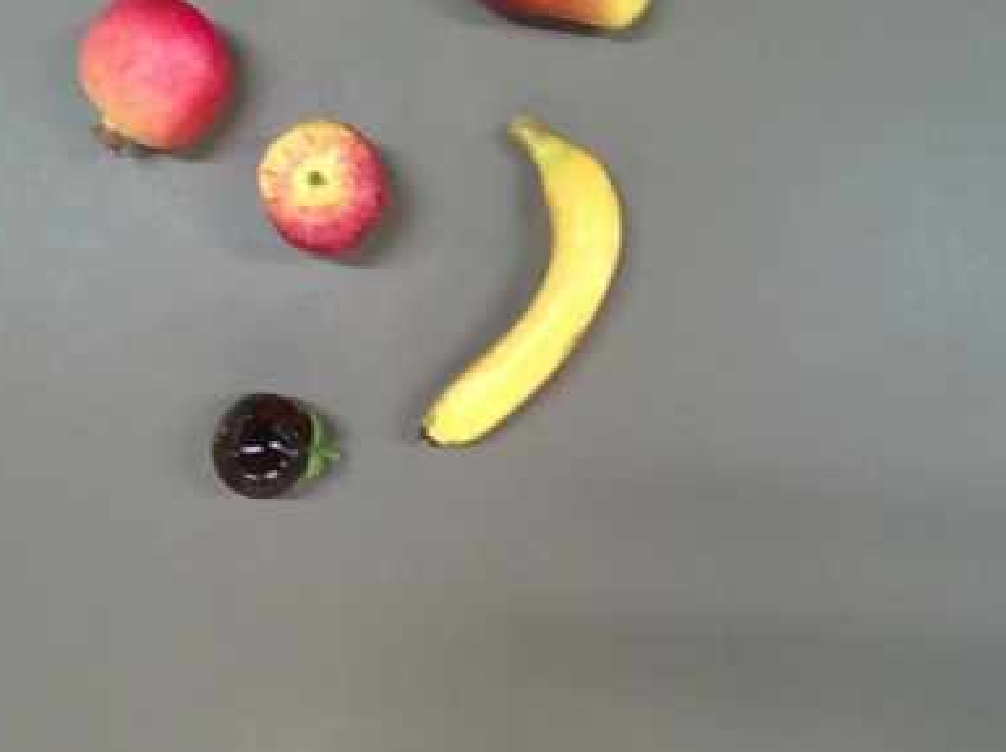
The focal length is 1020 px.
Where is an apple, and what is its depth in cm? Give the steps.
Location: (322, 186)
Edges: (275, 139), (369, 233)
Span in pixels = √((369 − 275)² + (233 − 139)²) = 133 px
Actual span ≈ 6.9 cm
Depth = focal length × actual span ÷ span in pixels = 1020 × 6.9 ÷ 133 = 52.9 cm
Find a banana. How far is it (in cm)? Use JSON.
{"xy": [544, 293], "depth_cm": 56.6}
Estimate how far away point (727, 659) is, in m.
0.636
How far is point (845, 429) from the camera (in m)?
0.605
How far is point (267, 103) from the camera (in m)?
0.589
